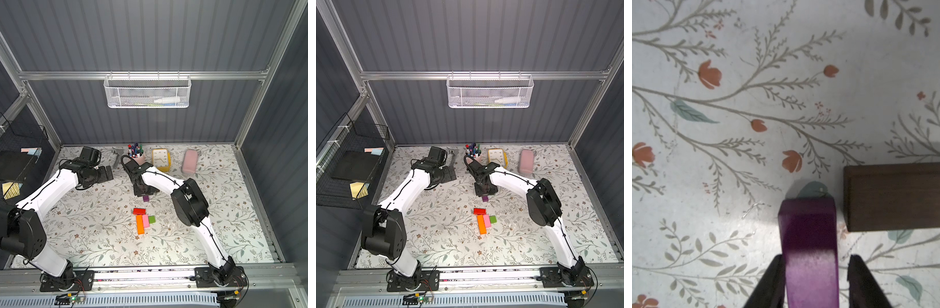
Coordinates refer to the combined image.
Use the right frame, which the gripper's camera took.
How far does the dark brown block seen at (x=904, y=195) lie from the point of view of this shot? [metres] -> 0.087 metres
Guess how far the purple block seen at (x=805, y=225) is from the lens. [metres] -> 0.096 metres
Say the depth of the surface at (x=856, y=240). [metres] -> 0.111 metres
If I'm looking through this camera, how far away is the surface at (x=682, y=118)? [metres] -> 0.108 metres
